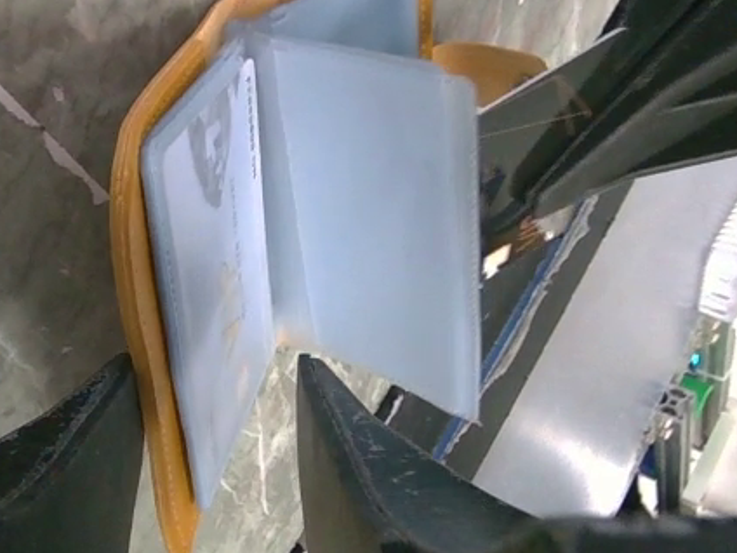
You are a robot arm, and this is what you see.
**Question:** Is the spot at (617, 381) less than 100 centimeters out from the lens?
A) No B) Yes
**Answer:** B) Yes

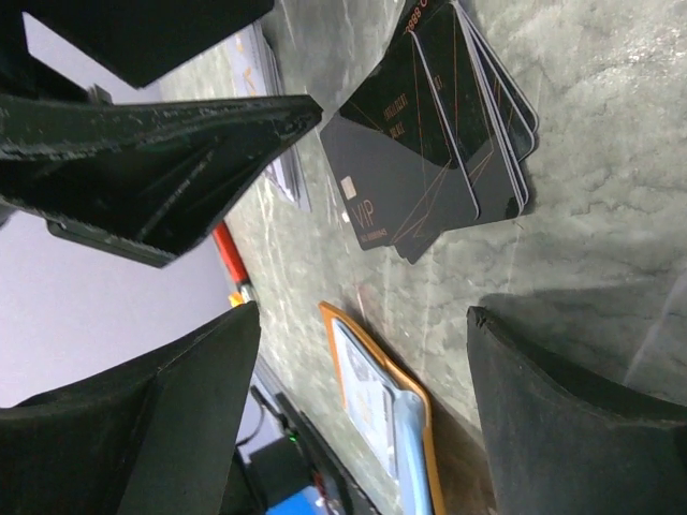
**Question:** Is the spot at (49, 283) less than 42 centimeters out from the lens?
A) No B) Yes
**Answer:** A) No

